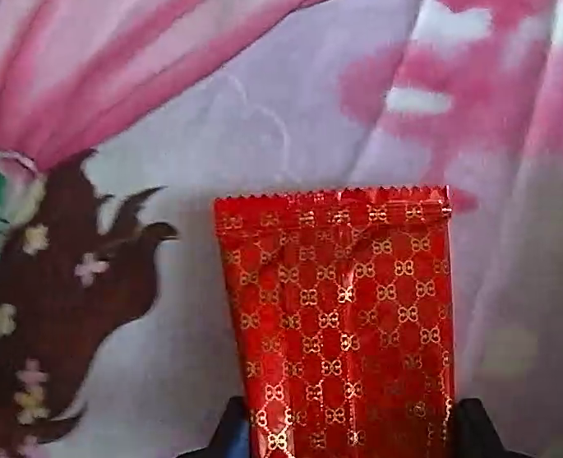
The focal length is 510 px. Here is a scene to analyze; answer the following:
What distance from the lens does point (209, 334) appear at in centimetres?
14.8

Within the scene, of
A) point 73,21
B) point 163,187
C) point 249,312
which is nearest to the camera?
point 249,312

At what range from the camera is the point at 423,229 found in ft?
0.384

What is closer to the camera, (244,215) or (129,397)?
(244,215)

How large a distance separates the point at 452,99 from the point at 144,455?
14.9 centimetres

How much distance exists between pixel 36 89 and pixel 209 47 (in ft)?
0.263

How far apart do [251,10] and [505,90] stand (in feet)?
0.330

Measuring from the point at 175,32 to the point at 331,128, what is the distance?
82mm

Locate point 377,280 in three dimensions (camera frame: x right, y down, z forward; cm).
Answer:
(2.2, 1.2, 11.5)

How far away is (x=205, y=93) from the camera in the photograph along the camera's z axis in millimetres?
178

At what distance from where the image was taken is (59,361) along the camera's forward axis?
6.21 inches

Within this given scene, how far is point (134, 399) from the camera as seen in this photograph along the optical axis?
0.147 metres

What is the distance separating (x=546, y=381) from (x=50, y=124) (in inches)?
7.84

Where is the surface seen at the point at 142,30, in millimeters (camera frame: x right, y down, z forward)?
(-60, -84, 196)

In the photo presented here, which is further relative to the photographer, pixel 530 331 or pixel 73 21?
pixel 73 21

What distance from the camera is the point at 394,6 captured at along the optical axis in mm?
172

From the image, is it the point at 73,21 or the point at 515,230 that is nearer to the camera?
the point at 515,230

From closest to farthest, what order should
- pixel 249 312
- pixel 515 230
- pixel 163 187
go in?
pixel 249 312, pixel 515 230, pixel 163 187

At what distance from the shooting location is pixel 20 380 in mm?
159

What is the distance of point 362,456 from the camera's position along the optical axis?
0.105 m

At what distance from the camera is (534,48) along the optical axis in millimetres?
155

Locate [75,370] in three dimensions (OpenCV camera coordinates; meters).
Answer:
(-0.070, 0.045, 0.155)

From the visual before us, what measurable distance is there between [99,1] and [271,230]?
0.162m
